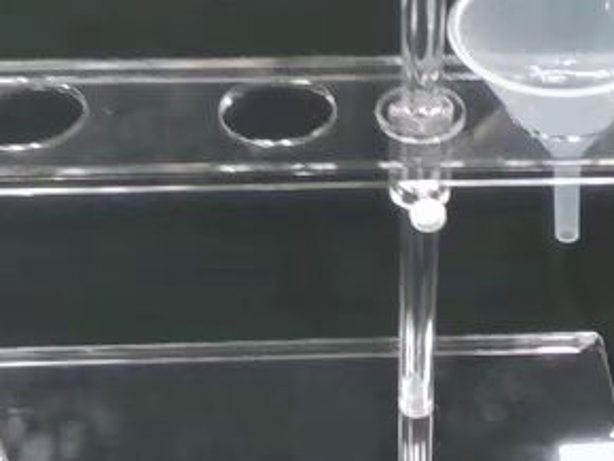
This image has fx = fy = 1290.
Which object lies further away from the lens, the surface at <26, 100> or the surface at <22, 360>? the surface at <22, 360>
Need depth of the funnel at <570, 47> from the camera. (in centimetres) 51 centimeters
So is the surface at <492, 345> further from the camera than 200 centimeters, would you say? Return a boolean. false
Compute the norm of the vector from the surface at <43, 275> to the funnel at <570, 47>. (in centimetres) 34 centimeters
